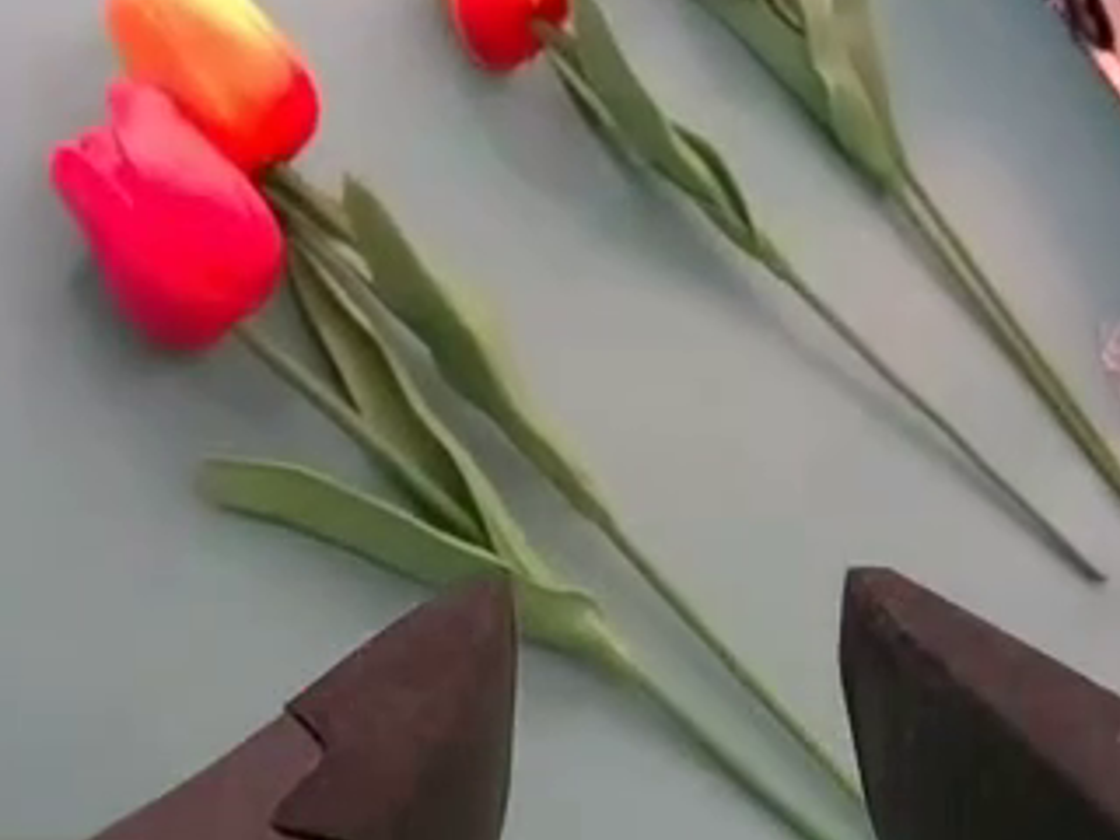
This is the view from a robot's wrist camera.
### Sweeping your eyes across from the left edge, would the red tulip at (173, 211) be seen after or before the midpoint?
before

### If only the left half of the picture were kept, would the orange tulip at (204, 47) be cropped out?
no

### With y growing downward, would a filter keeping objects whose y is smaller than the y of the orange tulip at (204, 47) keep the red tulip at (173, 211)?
no

